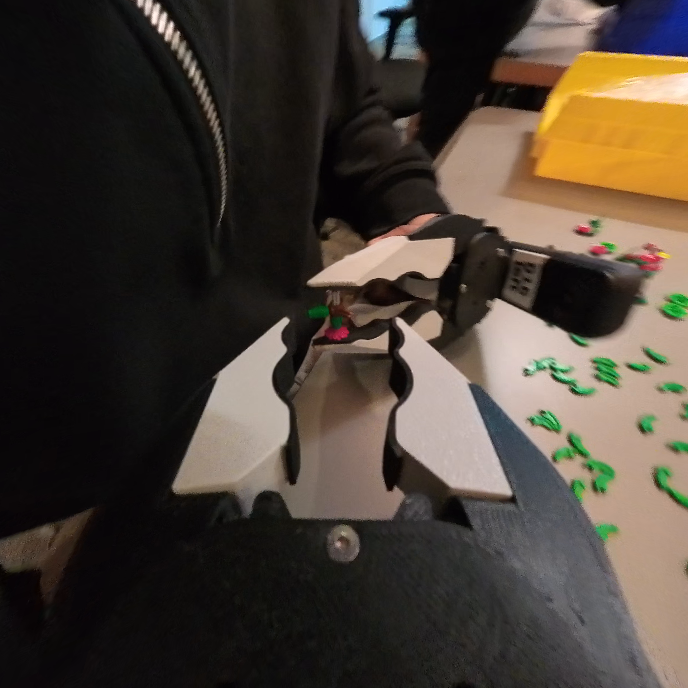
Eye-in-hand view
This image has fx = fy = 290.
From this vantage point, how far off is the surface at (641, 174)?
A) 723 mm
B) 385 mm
B

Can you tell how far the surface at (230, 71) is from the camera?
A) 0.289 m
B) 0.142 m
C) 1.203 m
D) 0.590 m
B

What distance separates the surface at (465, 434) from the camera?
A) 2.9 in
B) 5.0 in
A

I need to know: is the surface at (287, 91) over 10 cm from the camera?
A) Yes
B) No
A

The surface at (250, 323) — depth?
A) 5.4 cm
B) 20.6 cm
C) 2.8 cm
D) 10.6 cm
B

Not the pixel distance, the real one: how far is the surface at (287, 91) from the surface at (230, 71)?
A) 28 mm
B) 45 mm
B

